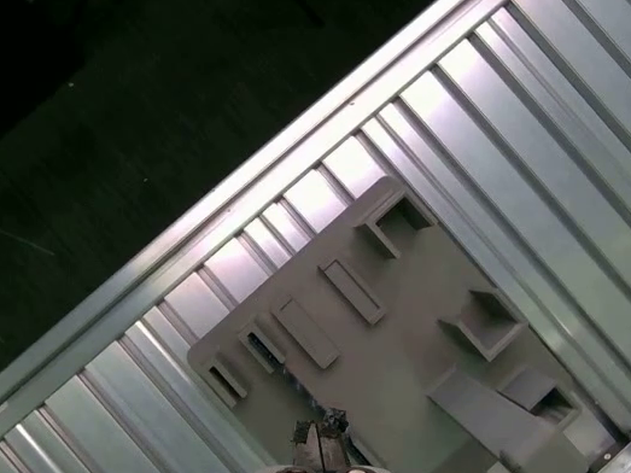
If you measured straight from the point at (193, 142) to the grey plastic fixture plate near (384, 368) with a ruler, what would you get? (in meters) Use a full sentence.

As the crow flies, the point at (193, 142) to the grey plastic fixture plate near (384, 368) is 0.941 metres.

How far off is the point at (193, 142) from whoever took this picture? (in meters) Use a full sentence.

From where the picture was taken, the point at (193, 142) is about 1.168 metres away.

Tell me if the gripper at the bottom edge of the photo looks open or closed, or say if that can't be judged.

It can't be judged clearly, because only a small part of the gripper is in view.

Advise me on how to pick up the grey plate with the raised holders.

Grip its outer edges and keep it level.

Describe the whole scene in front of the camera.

A grey plate with raised holders and slots rests on a silvery, ribbed metal surface. Part of a dark gripper reaches in from the bottom edge. Beyond the edge of the metal surface, the upper left is very dark.

